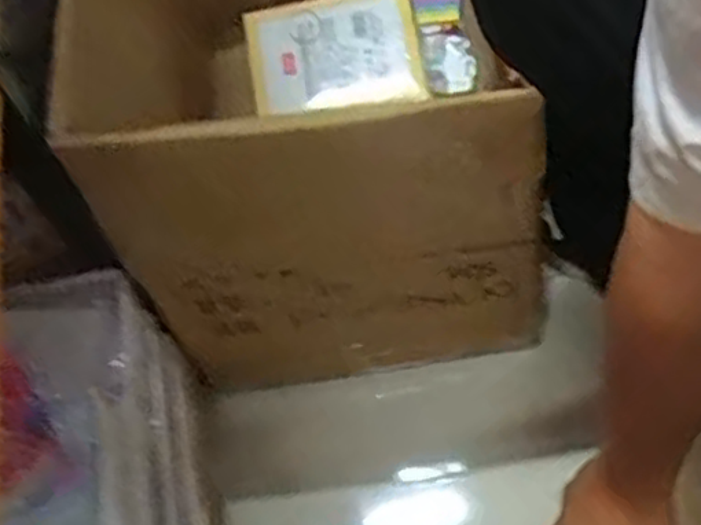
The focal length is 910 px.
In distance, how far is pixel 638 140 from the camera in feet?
1.35

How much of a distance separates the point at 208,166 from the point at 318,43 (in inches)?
15.70

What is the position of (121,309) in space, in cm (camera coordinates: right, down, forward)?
(-16.9, 3.6, 70.0)

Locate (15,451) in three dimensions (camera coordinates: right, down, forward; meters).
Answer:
(-0.197, 0.113, 0.559)

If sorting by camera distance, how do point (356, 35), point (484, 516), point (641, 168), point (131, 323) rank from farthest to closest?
point (356, 35), point (484, 516), point (131, 323), point (641, 168)

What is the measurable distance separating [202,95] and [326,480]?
0.46 metres

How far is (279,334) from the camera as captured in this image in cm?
78.4

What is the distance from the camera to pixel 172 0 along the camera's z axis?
36.18 inches

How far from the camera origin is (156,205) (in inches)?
25.28

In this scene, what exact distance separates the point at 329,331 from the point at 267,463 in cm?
15.9

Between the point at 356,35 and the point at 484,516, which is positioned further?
the point at 356,35

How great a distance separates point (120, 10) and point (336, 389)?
0.40m

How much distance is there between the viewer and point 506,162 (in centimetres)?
62.0

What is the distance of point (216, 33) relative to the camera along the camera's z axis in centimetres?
101.8

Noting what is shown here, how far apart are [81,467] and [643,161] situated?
0.39 meters

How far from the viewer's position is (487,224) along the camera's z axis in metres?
0.67

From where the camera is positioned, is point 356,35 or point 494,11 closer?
point 494,11

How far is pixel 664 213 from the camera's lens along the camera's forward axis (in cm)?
39.9

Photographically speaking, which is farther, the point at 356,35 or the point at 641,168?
the point at 356,35

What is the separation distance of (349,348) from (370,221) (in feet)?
0.52

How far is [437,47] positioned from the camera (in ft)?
3.32

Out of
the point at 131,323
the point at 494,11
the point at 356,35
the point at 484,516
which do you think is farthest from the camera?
the point at 356,35

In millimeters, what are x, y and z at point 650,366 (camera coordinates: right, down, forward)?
(165, 57, 483)
